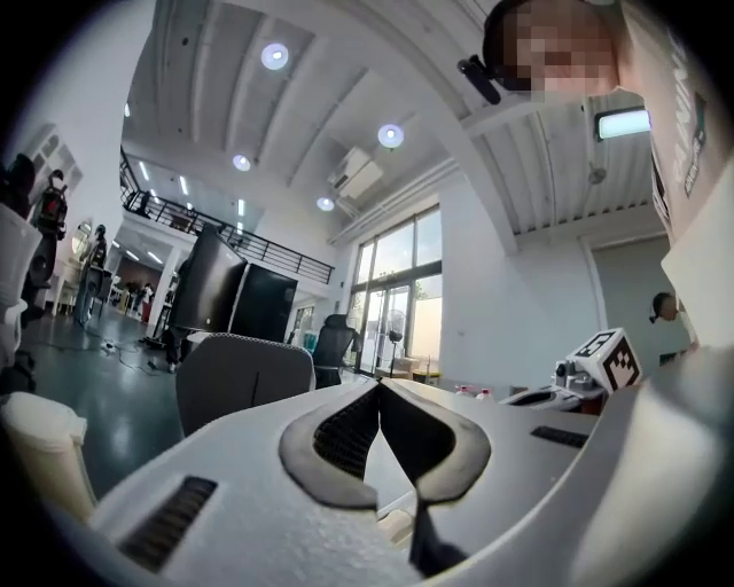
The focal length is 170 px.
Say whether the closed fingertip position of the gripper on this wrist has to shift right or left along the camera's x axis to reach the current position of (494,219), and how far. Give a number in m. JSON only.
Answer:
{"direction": "right", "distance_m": 1.383}

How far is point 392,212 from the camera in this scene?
15.153ft

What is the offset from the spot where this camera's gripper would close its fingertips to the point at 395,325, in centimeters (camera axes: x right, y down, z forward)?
(52.3, 68.5, 382.2)

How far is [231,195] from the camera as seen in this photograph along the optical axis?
4.38 m

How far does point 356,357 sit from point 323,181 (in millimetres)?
5700

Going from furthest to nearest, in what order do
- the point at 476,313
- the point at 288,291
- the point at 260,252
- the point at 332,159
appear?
the point at 260,252 > the point at 332,159 > the point at 476,313 > the point at 288,291

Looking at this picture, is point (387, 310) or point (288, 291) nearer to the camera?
point (288, 291)

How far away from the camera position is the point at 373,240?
18.625 feet

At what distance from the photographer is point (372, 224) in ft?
17.12

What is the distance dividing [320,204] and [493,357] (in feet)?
18.61

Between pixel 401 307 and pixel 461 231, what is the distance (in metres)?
2.05

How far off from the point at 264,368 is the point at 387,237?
520.4 centimetres

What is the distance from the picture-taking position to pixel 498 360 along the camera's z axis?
1.96 m

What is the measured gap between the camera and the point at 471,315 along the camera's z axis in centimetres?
242.8

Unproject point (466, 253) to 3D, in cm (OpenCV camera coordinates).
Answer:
(161.9, -67.5, 273.6)

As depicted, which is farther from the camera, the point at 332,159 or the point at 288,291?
the point at 332,159

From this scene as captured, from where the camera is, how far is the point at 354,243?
19.536 feet

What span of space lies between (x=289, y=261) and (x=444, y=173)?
16.667ft

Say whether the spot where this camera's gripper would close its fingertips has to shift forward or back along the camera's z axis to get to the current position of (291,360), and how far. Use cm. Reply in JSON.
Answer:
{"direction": "forward", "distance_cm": 33.4}

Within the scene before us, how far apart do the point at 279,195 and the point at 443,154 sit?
530.4cm

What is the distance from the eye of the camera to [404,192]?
158.41 inches

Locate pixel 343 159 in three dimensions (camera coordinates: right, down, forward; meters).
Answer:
(-0.739, -3.453, 3.810)

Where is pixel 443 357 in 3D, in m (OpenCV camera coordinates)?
(1.145, 1.034, 2.584)

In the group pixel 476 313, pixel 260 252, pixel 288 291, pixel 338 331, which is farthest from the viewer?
pixel 260 252

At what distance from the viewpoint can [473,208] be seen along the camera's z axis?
9.169 ft

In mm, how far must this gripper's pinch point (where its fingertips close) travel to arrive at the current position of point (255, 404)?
486
